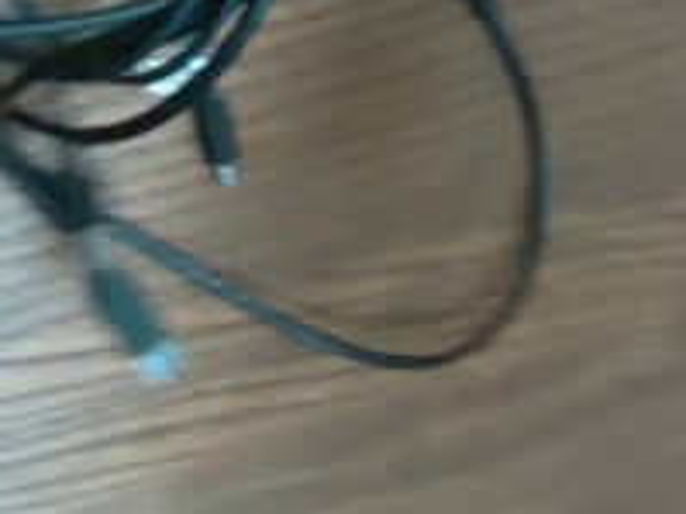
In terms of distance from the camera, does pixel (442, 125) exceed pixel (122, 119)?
Yes.

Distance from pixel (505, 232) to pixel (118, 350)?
Around 16.2 centimetres.

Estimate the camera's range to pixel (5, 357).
Around 33.6 centimetres.

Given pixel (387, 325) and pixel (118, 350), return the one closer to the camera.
Pixel (118, 350).

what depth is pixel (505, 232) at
Around 44.6 centimetres.

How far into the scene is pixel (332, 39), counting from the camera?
Around 39.8 centimetres.

